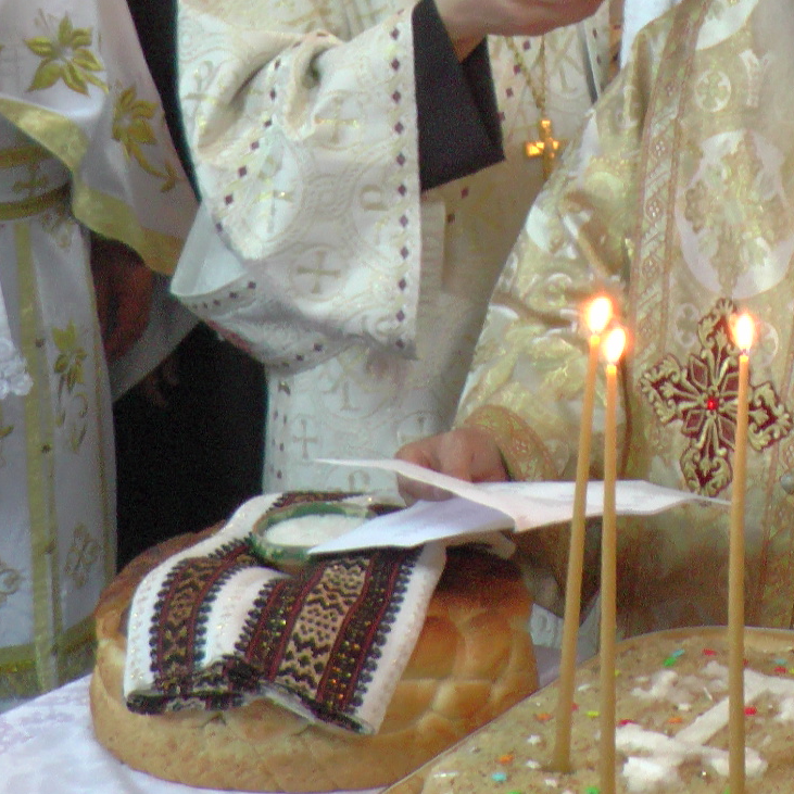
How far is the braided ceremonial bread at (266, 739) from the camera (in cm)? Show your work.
Opposite edges: (96, 653), (537, 681)
Physical size: about 35.9 cm
Size in the image = sqrt((537 - 96)^2 + (681 - 653)^2) = 442 px
Focal length: about 2000 px
Distance = focal length * physical size / size in the image = 2000 * 35.9 / 442 = 162.4 cm
